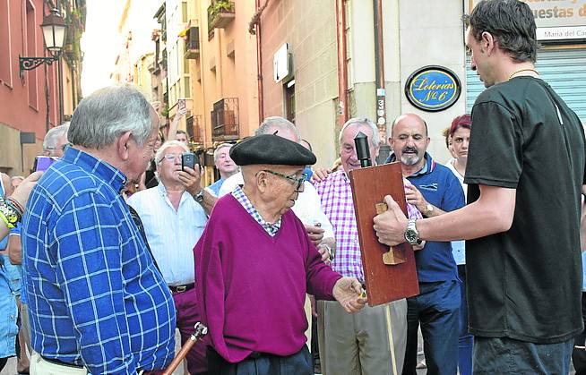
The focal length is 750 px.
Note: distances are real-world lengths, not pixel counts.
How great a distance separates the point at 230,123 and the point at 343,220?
18622mm

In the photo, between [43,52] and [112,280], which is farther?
[43,52]

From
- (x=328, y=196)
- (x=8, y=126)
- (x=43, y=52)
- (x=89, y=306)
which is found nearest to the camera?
(x=89, y=306)

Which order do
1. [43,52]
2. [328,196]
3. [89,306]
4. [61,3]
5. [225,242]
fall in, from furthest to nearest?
[61,3] > [43,52] > [328,196] > [225,242] > [89,306]

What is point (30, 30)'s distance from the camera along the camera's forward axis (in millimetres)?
16844

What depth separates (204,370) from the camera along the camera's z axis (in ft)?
15.6

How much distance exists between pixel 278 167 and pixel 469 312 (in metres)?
1.13

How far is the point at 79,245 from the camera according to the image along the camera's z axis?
2482 millimetres

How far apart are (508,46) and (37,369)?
6.98 ft

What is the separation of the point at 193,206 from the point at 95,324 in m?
2.83

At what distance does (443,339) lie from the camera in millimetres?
5066

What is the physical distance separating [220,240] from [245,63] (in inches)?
724

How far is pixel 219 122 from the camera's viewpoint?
2391 centimetres

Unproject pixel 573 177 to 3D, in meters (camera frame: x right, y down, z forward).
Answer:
(1.07, -0.04, 2.86)

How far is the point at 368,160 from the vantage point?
3461mm

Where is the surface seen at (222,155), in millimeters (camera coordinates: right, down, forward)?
(-679, -312, 7289)

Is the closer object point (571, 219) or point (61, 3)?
point (571, 219)

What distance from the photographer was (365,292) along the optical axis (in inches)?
140

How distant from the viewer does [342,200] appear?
16.1 feet

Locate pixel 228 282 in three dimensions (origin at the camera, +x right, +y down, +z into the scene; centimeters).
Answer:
(-30, 44, 347)

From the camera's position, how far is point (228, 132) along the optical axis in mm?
23172

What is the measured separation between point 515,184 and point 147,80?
53.8 m

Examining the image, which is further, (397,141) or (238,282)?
(397,141)
